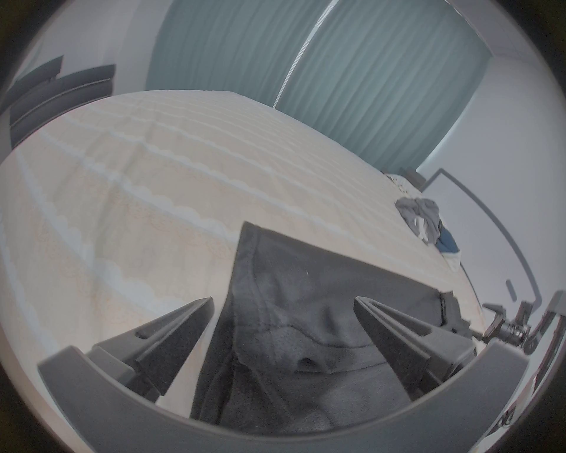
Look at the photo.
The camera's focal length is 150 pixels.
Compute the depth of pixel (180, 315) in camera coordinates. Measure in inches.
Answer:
about 2.5 inches
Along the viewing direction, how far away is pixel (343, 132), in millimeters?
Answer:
about 1326 millimeters
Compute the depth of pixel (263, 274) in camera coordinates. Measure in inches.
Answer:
about 4.6 inches
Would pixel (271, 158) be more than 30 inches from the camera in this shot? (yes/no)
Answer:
no
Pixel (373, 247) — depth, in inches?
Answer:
about 9.3 inches
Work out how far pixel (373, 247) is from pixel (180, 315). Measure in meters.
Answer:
about 0.272 meters
